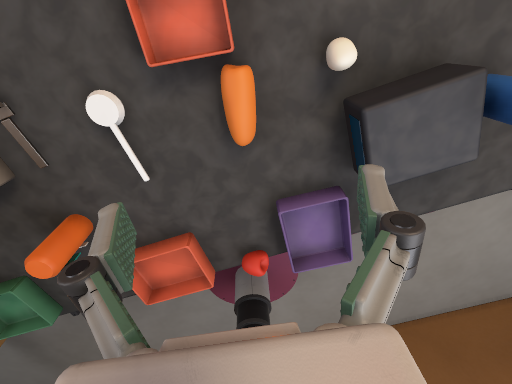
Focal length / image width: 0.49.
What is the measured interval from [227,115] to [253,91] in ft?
0.185

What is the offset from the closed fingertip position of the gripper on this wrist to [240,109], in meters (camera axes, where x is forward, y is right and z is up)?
(0.249, -0.016, 0.135)

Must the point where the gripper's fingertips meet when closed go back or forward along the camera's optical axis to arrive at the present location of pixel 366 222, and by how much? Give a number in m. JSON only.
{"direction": "back", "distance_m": 0.045}

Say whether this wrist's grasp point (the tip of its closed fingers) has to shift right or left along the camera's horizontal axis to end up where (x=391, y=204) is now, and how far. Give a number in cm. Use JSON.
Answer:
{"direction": "right", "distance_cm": 6.8}

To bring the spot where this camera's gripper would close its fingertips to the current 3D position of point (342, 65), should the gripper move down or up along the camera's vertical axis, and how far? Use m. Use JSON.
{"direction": "up", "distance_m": 0.190}

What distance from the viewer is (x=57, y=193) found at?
1.718 ft

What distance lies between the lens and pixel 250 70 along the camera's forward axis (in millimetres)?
399

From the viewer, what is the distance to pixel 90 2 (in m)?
0.373

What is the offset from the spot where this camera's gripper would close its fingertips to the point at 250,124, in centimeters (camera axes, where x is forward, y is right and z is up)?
(26.8, -0.1, 11.6)

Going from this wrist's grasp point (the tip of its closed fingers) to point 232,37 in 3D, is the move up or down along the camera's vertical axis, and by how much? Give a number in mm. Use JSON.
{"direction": "up", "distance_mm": 239}

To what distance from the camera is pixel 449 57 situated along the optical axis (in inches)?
16.96

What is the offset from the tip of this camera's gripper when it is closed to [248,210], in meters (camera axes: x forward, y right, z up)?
(0.408, -0.008, -0.035)

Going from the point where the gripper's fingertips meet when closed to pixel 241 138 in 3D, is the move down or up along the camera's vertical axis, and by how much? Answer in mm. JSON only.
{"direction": "up", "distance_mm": 94}

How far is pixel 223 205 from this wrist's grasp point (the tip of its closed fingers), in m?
0.404

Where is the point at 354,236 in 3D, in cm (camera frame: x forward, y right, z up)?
(153.6, 58.5, -26.4)

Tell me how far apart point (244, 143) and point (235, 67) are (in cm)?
11.7

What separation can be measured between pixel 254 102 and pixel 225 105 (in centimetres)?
4.7

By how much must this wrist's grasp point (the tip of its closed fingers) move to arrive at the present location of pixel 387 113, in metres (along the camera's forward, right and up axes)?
(0.224, 0.203, 0.121)

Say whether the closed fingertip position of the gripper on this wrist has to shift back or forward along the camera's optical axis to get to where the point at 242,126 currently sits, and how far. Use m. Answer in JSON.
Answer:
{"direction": "forward", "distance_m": 0.262}

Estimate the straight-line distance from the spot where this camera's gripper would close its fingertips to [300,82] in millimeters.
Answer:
351
